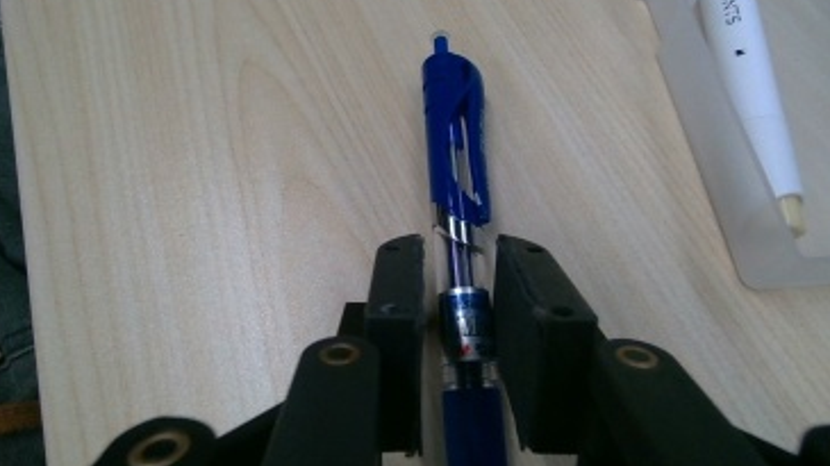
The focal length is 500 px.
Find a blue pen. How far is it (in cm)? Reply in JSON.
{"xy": [451, 73], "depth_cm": 11.0}
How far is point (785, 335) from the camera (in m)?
0.109
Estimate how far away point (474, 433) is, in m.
0.082
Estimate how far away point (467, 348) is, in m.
0.087
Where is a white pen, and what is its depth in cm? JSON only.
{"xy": [728, 1], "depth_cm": 13.0}
